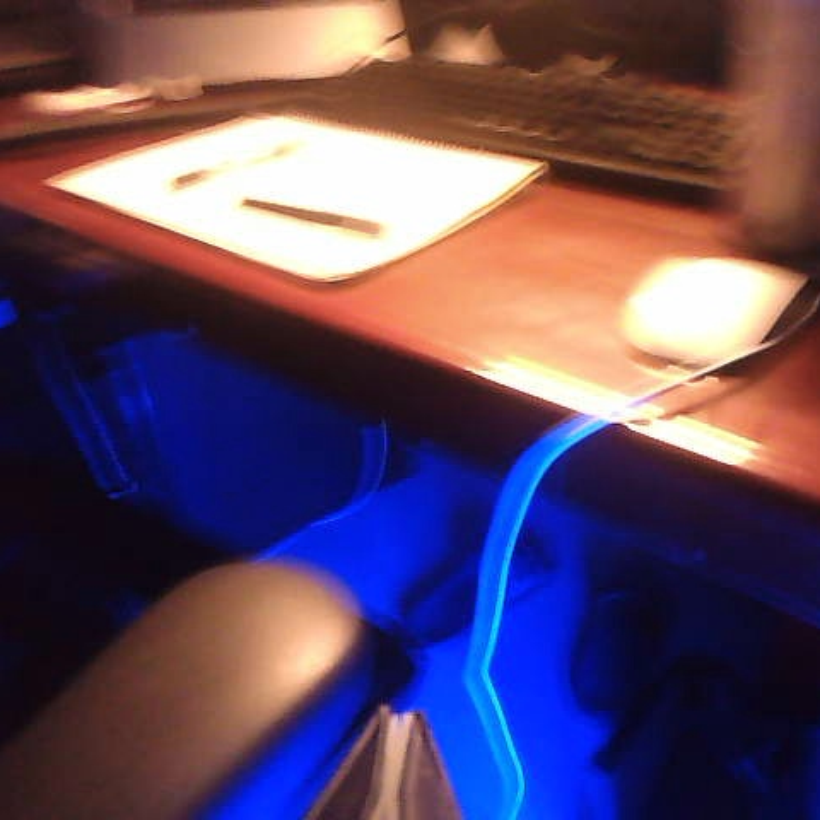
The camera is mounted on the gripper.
range to the mouse located at x=708, y=310 from gripper tips ... 0.339 m
